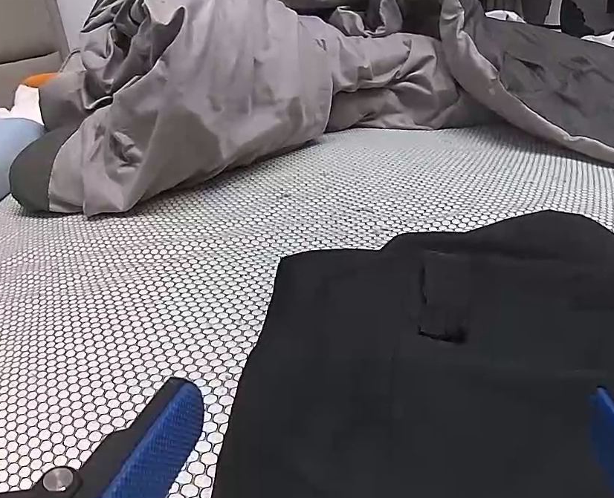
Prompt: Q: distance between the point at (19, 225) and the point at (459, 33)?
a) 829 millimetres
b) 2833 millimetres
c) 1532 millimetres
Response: a) 829 millimetres

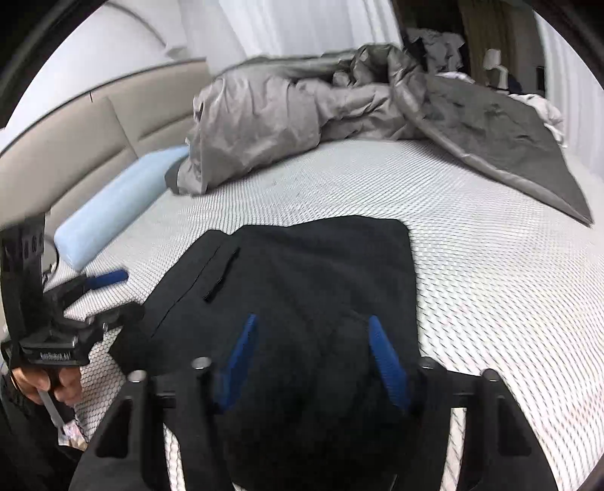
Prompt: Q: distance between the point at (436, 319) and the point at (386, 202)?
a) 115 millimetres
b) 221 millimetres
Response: b) 221 millimetres

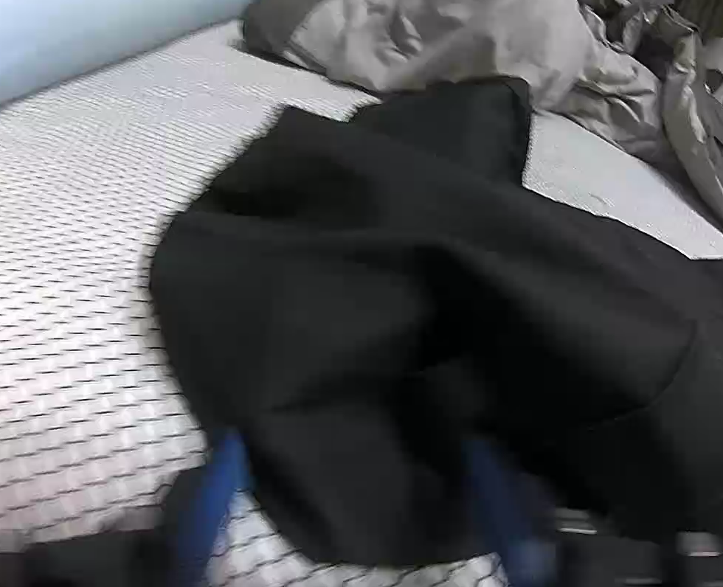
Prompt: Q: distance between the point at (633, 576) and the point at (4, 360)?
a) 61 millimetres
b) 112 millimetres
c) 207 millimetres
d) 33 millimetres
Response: c) 207 millimetres

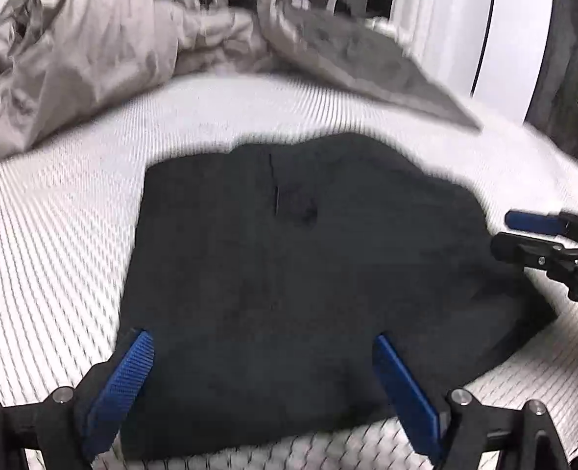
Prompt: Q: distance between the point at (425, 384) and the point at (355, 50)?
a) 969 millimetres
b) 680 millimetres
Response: a) 969 millimetres

